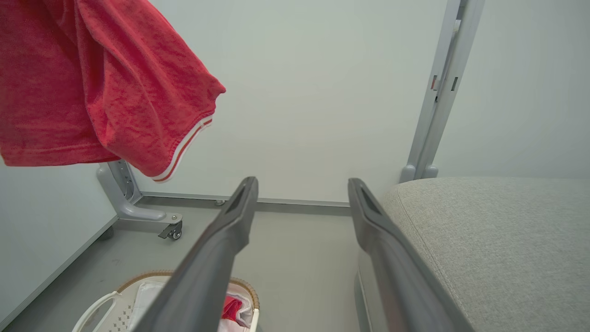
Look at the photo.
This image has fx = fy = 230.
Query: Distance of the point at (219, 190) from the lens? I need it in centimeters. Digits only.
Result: 81.5
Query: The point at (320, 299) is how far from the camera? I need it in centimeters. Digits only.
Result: 57.0
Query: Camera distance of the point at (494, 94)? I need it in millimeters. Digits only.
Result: 585
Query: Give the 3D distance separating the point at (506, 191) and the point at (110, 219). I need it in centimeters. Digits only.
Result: 100.3
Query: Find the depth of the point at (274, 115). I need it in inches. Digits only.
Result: 26.2
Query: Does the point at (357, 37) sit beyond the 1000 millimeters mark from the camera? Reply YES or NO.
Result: NO.
